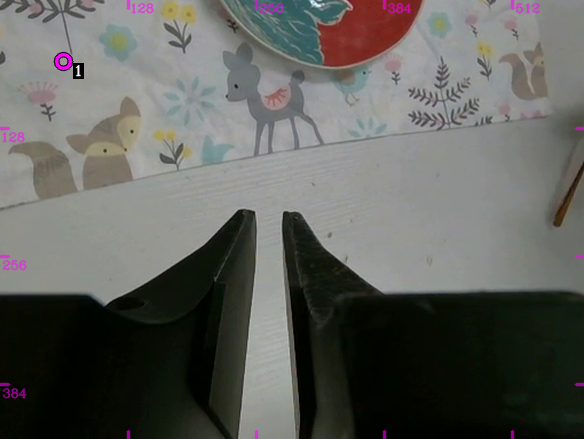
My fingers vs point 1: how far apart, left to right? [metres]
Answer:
0.153 meters to the left.
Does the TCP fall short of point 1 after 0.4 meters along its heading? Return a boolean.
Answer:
False
